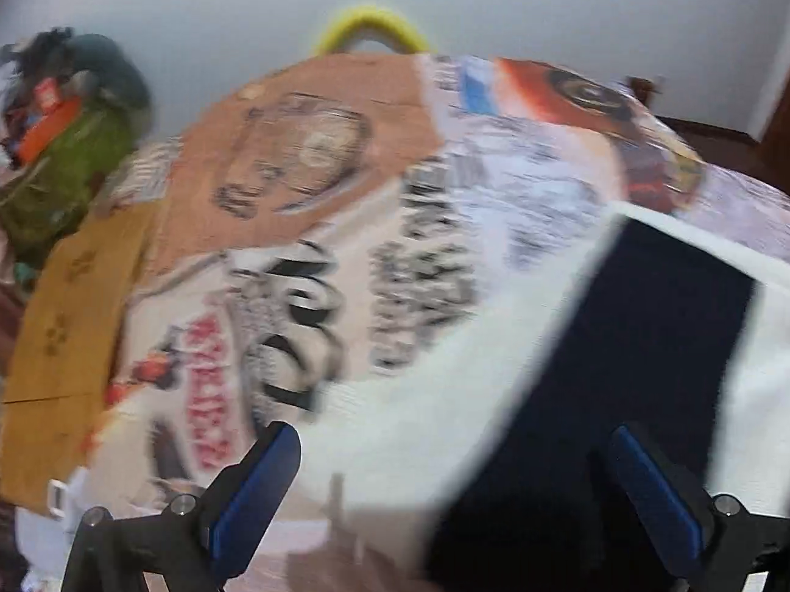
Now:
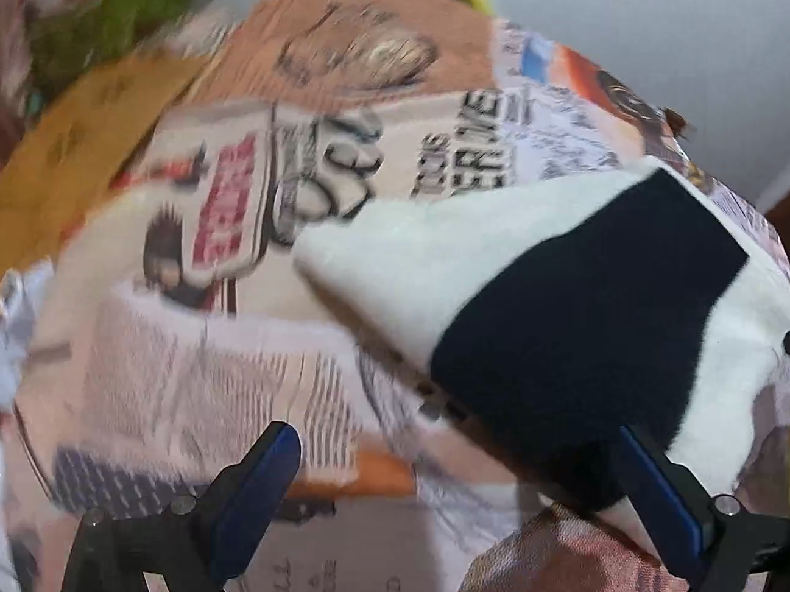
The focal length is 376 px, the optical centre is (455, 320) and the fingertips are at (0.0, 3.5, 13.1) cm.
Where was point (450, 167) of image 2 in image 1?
[412, 283]
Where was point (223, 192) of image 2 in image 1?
[200, 382]
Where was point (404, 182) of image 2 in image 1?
[370, 322]
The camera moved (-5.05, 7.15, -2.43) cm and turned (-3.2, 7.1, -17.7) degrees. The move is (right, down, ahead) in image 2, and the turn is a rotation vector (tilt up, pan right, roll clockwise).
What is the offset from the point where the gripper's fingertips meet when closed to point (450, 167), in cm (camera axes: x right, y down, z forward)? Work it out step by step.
Same point in image 1: (412, 283)
Lens distortion: too large to triangulate
Estimated depth ~ 29.4 cm
Right of the camera ~ -0.4 cm
Down from the camera ~ -12.7 cm
Offset = (right, down, depth) - fingertips = (-0.4, -12.7, 29.4) - (0.0, 3.5, 13.1) = (-0.4, -16.2, 16.3) cm
Between the fingers? no
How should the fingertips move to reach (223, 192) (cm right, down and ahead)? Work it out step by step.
Same point in image 1: (200, 382)
Lens distortion: too large to triangulate
Estimated depth ~ 25.1 cm
Right of the camera ~ -18.9 cm
Down from the camera ~ -10.5 cm
Offset = (right, down, depth) - fingertips = (-18.9, -10.5, 25.1) - (0.0, 3.5, 13.1) = (-18.9, -14.0, 12.0) cm
Between the fingers? no
